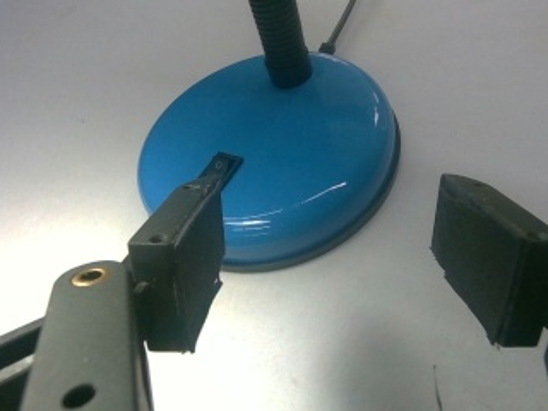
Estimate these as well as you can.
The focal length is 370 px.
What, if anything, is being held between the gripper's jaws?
Nothing

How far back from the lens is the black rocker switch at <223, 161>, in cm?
About 18 cm.

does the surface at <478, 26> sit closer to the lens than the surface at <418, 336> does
No.

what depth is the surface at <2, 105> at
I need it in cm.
About 32 cm.

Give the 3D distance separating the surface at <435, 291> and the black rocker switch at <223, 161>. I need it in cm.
About 11 cm.

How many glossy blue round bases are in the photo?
One

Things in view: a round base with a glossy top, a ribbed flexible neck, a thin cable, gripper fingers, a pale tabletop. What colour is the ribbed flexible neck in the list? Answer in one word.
Black

